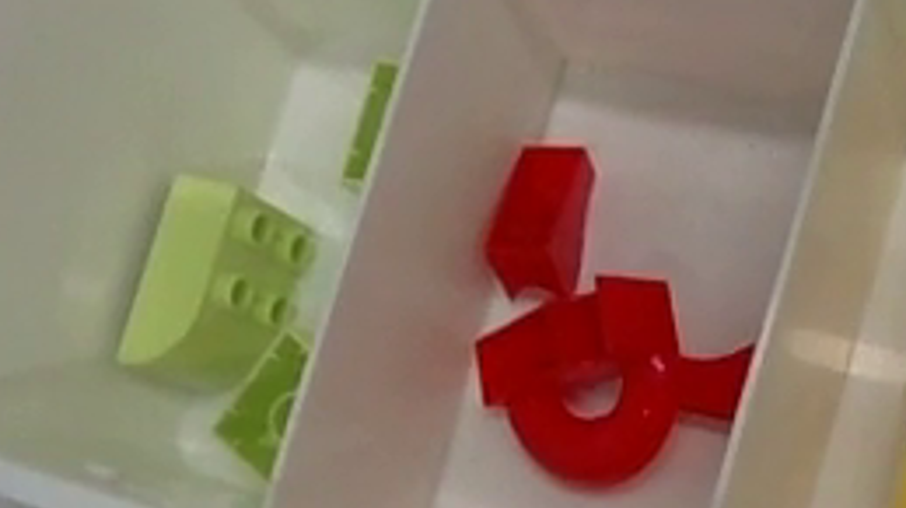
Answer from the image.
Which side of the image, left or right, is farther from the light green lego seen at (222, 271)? right
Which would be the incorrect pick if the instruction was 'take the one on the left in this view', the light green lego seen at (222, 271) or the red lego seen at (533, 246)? the red lego
